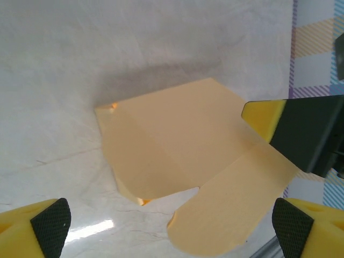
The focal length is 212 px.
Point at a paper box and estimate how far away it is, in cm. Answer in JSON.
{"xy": [172, 145], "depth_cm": 16.6}
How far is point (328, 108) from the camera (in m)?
0.14
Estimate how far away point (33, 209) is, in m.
0.08
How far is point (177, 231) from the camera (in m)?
0.12
